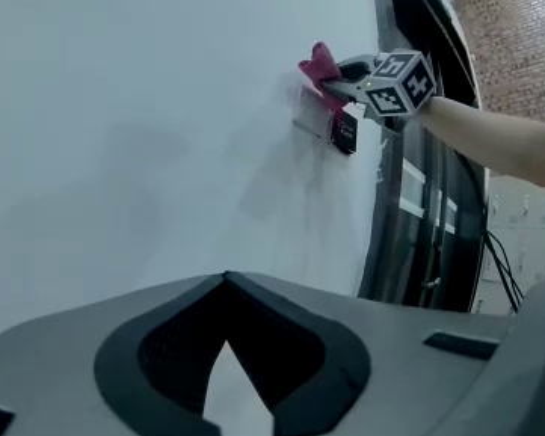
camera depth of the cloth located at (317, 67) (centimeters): 36
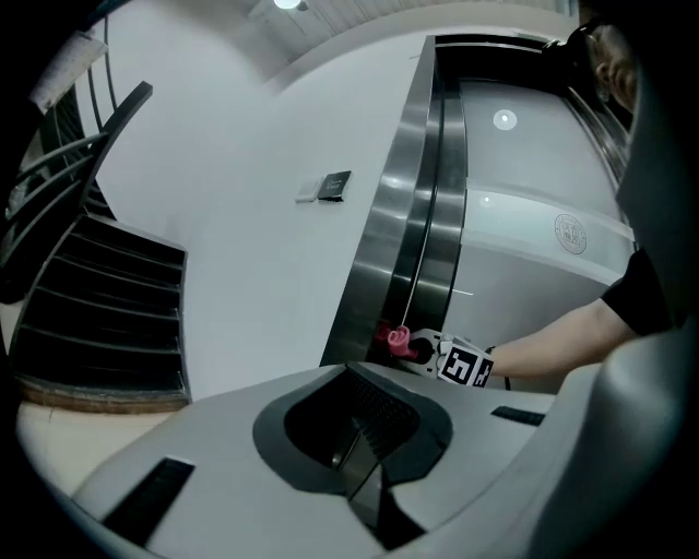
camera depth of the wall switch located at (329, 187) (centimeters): 44
